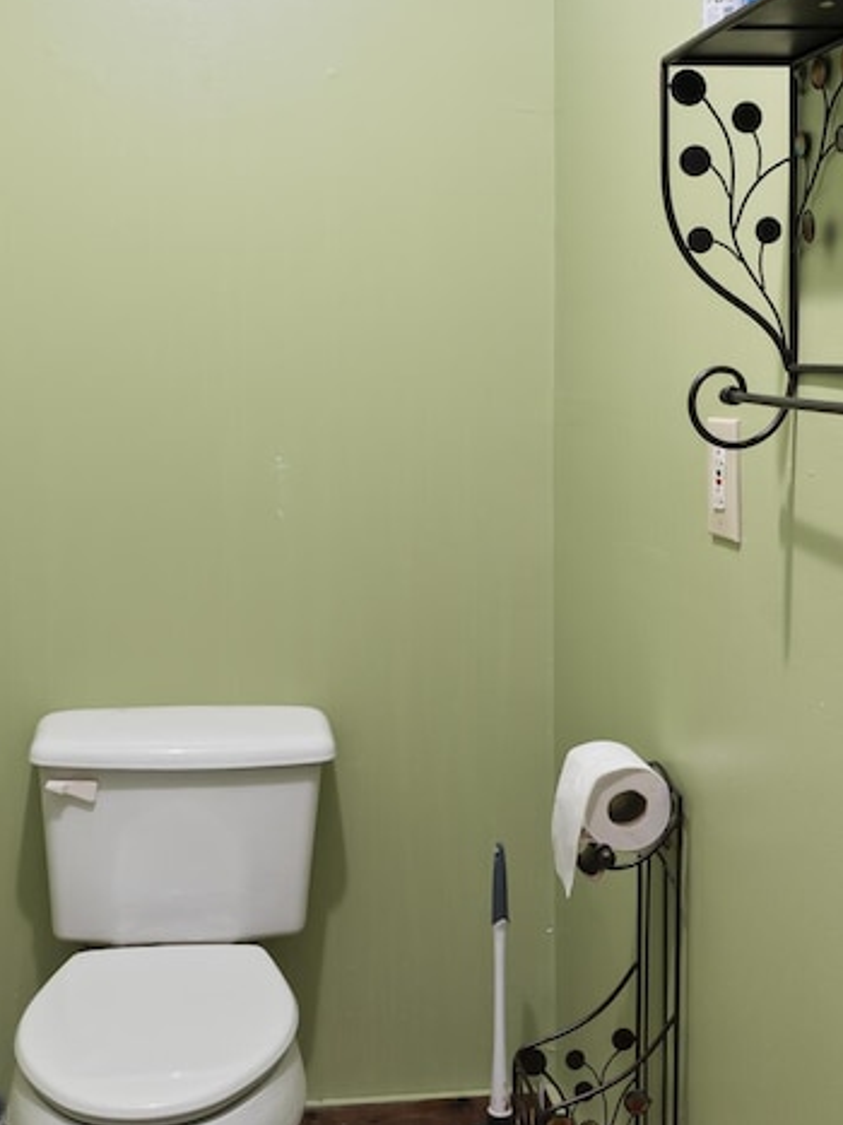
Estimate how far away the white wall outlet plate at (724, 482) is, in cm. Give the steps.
Edges: (725, 416), (724, 544)
Actual size ≈ 14.0 cm
Size in pixels = √((725 − 724)² + (544 − 416)²) = 128 px
Focal length ≈ 1390 px
Depth = focal length × actual size ÷ size in pixels = 1390 × 14.0 ÷ 128 = 152.0 cm
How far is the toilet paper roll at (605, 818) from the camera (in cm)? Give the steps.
Edges: (569, 750), (568, 896)
Actual size ≈ 17.2 cm
Size in pixels = √((569 − 568)² + (896 − 750)²) = 146 px
Depth = focal length × actual size ÷ size in pixels = 1390 × 17.2 ÷ 146 = 163.8 cm
